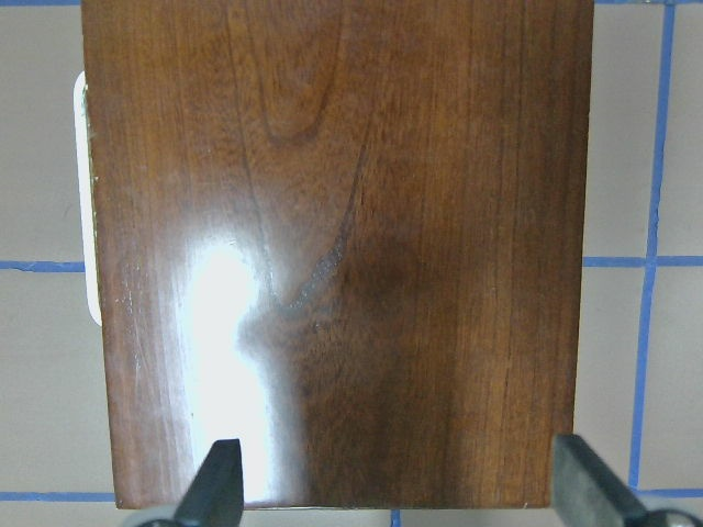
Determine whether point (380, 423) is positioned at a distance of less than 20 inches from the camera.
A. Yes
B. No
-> A
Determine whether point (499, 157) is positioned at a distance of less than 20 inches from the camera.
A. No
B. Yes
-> B
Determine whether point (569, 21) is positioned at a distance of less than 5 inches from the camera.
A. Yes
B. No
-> B
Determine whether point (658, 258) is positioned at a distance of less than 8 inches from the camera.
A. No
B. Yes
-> A
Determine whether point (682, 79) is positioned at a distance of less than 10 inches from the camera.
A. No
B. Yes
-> A
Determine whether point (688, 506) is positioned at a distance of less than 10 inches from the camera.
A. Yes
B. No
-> B
